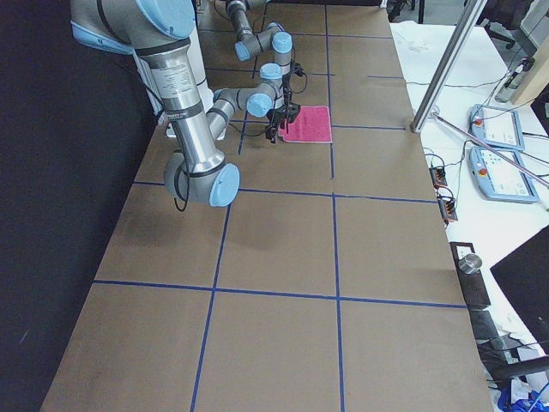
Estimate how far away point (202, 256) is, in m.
1.087
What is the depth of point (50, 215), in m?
0.926
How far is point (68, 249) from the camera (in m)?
1.040
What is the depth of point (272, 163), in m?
1.330
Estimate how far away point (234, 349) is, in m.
0.919
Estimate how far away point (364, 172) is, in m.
1.303
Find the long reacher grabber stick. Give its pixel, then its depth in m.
(519, 167), 1.424 m
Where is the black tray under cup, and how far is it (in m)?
(475, 292), 1.055 m
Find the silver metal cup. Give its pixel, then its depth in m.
(470, 263), 1.084 m
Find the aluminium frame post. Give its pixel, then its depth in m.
(469, 14), 1.024 m
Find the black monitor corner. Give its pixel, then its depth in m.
(522, 275), 0.890 m
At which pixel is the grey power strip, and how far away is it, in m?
(506, 91), 1.668 m
